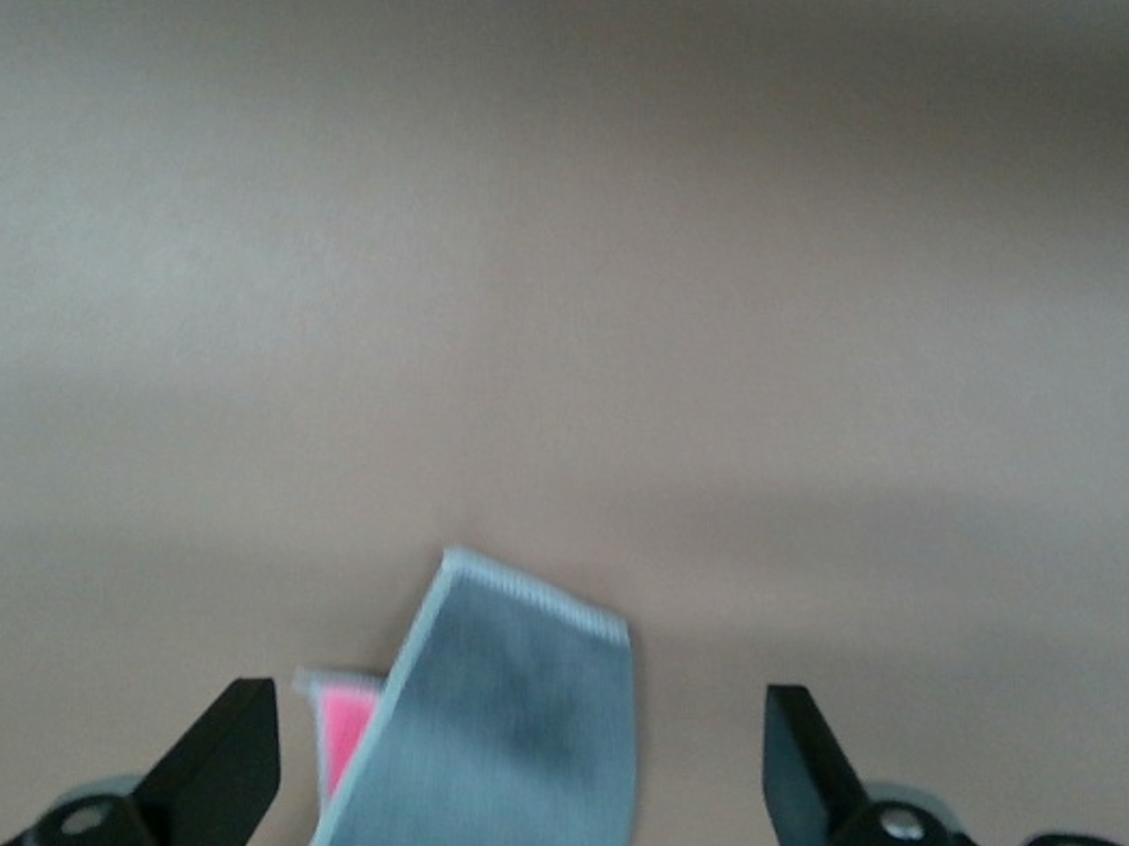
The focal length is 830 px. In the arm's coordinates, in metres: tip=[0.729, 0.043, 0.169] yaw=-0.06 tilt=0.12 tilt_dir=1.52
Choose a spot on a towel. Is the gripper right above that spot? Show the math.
Towel: pixel (491, 742)
Spot straight below the gripper: (553, 551)
Gap right in the picture: about -0.026 m
Gap up in the picture: about -0.074 m
Picture right, in the arm's axes = (cos(yaw), sin(yaw)) = (cos(-0.06), sin(-0.06)) = (0.998, -0.060)
Picture up, in the arm's axes = (-sin(yaw), cos(yaw)) = (0.060, 0.998)
Move = gap right * picture right + gap up * picture up = -0.026 * (0.998, -0.060) + (-0.074) * (0.060, 0.998) = (-0.030, -0.072) m
New position = tip + move = (0.729, 0.043) + (-0.030, -0.072) = (0.699, -0.029) m
Length of the move = sqrt((-0.030)^2 + (-0.072)^2) = 0.078 m
Lined up (within 0.02 m)? 0.078 >= 0.02, so no
